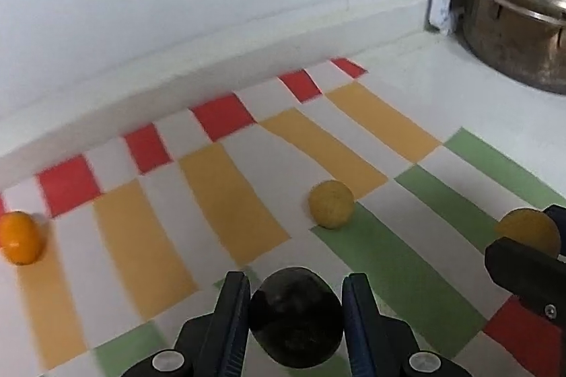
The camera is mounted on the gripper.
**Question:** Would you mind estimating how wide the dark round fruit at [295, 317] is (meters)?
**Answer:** It measures about 0.026 metres.

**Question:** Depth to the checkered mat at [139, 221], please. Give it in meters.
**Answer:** Around 0.257 metres.

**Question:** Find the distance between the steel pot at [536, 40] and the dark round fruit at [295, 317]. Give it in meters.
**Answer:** Straight line: 0.395 metres.

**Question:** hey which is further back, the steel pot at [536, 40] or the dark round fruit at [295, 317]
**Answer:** The steel pot, it's more distant.

